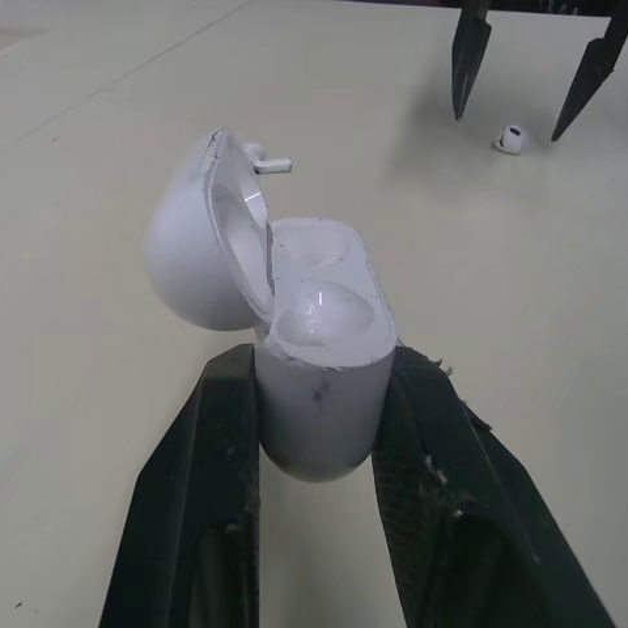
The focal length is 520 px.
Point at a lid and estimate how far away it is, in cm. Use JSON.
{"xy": [207, 232], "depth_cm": 6.9}
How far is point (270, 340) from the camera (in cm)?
7.1
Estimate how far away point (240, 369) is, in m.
0.079
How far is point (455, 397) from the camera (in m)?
0.071
